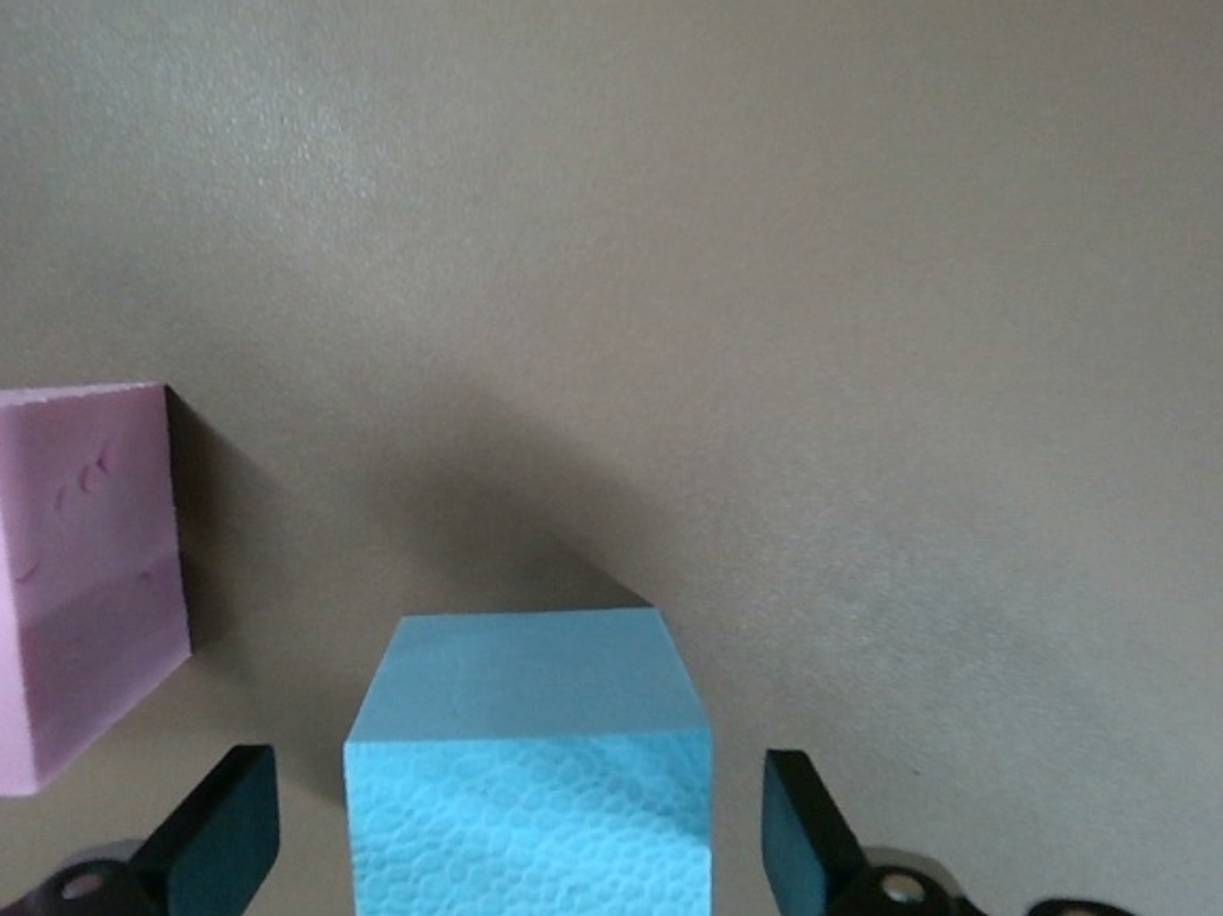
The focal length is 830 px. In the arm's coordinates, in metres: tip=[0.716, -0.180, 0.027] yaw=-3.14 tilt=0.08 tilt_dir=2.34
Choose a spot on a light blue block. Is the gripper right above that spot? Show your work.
Light blue block: at (529, 750)
Going straight down, the gripper lands at: (519, 796)
Gap right in the image ≈ 0.003 m
Gap up in the image ≈ 0.024 m
Image right, in the arm's axes = (cos(yaw), sin(yaw)) = (cos(-3.14), sin(-3.14)) = (-1.000, -0.002)
Image up, in the arm's axes = (-sin(yaw), cos(yaw)) = (0.002, -1.000)
Move = gap right × image right + gap up × image up = 0.003 × (-1.000, -0.002) + 0.024 × (0.002, -1.000) = (-0.003, -0.024) m
Goal = tip + move = (0.716, -0.180) + (-0.003, -0.024) = (0.713, -0.204) m
Length of the move = √((-0.003)² + (-0.024)²) = 0.024 m
Lined up (within 0.02 m)? 0.024 ≥ 0.02, so no
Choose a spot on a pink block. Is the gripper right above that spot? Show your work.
Pink block: at (33, 586)
Going straight down, the gripper lands at: (519, 796)
Gap right in the image ≈ -0.076 m
Gap up in the image ≈ 0.052 m
Image right, in the arm's axes = (cos(yaw), sin(yaw)) = (cos(-3.14), sin(-3.14)) = (-1.000, -0.002)
Image up, in the arm's axes = (-sin(yaw), cos(yaw)) = (0.002, -1.000)
Move = gap right × image right + gap up × image up = -0.076 × (-1.000, -0.002) + 0.052 × (0.002, -1.000) = (0.076, -0.052) m
Goal = tip + move = (0.716, -0.180) + (0.076, -0.052) = (0.792, -0.232) m
Length of the move = √(0.076² + (-0.052)²) = 0.092 m
Lined up (within 0.02 m)? 0.092 ≥ 0.02, so no
